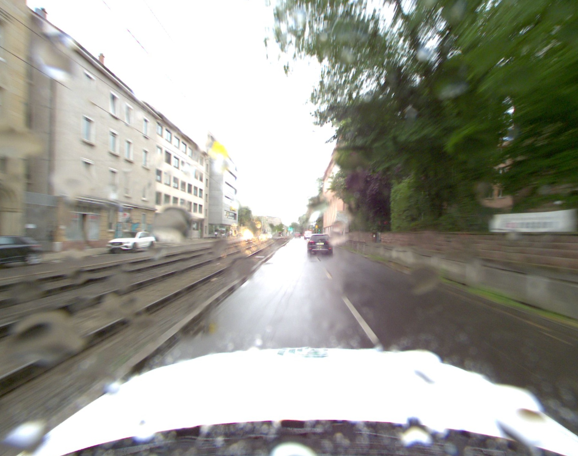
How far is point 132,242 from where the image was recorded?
2413 centimetres

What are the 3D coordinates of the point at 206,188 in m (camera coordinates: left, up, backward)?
(16.36, 7.69, -62.57)

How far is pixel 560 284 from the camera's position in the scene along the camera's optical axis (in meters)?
4.99

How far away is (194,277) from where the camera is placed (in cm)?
1058

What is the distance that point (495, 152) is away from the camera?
12.9 m

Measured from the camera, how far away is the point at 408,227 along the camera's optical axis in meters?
19.0

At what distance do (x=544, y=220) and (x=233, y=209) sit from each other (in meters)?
69.3

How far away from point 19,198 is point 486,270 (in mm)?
23668

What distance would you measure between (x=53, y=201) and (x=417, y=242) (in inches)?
937

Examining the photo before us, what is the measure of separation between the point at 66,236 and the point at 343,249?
20.8 m

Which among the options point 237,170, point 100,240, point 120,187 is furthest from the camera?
point 237,170

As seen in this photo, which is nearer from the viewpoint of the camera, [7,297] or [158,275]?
[7,297]

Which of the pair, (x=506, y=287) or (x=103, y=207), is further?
(x=103, y=207)

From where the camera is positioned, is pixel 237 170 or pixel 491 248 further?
pixel 237 170

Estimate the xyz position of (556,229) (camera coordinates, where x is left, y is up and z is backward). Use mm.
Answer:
(-6948, -32, -7837)

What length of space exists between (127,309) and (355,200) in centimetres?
2951

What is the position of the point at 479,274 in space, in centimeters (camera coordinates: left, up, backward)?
(-455, -109, -725)

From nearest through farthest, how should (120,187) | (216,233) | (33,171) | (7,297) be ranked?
1. (7,297)
2. (33,171)
3. (120,187)
4. (216,233)

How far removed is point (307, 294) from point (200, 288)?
285 cm

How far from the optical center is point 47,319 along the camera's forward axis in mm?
5367

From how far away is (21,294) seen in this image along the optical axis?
775cm

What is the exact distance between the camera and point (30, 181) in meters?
22.1

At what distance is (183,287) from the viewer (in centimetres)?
772
